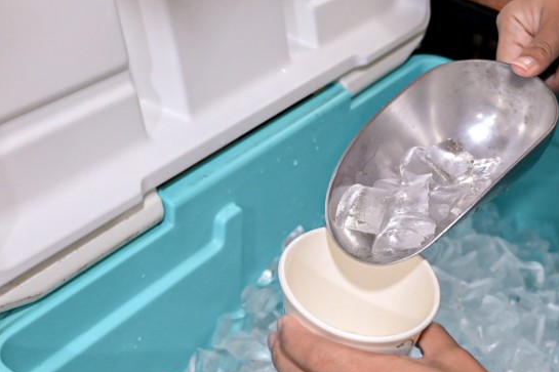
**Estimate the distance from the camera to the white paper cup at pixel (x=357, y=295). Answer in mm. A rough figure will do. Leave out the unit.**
500

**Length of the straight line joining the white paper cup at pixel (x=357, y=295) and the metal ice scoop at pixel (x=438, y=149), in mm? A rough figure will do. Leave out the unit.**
97

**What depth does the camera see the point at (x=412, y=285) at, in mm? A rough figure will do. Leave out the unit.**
497

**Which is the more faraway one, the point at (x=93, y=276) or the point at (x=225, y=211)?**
point at (x=225, y=211)

